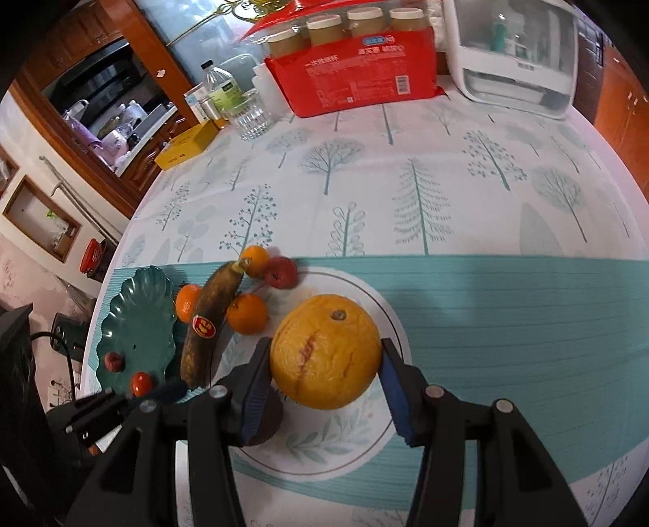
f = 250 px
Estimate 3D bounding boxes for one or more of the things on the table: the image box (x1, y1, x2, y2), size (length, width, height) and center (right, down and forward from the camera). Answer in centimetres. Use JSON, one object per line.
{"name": "red apple", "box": [264, 256, 298, 289], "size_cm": [2.8, 2.7, 2.8], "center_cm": [-4.0, 1.2, 23.8]}

